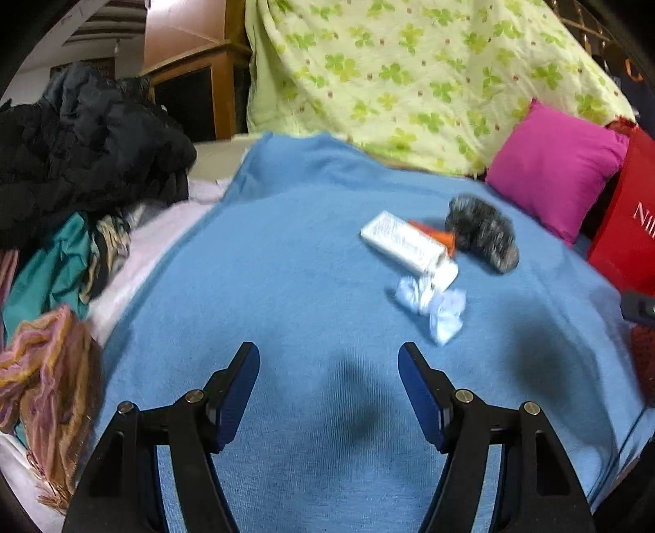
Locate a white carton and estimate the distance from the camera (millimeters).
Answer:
(405, 243), 277 millimeters

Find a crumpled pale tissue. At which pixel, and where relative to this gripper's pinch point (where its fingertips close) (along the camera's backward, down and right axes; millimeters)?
(438, 306), offset (-70, -14, 96)

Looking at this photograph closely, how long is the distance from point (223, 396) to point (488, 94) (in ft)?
3.449

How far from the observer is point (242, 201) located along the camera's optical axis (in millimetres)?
442

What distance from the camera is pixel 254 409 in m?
0.157

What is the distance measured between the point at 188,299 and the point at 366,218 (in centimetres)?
27.3

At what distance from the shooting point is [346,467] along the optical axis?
127 millimetres

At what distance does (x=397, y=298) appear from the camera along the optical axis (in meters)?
0.242

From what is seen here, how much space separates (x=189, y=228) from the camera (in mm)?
350

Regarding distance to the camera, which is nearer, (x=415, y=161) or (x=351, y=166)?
(x=351, y=166)

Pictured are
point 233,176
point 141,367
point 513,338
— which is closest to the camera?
point 141,367

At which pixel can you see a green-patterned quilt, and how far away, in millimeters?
(409,74), 659 millimeters

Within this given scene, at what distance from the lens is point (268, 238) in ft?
1.084

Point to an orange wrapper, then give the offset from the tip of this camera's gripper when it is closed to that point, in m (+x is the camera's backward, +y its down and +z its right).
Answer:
(440, 235), offset (-0.149, -0.090, 0.138)

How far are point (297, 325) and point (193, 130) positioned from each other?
0.894m

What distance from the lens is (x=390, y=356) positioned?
19.2cm

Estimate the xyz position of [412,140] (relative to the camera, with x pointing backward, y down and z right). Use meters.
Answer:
(-0.704, -0.465, 0.282)

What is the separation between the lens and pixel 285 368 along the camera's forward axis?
0.184 meters

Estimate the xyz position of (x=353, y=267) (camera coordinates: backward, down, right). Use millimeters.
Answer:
(-280, -15, 30)

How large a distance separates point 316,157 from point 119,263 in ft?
1.493

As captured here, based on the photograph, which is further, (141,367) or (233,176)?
(233,176)
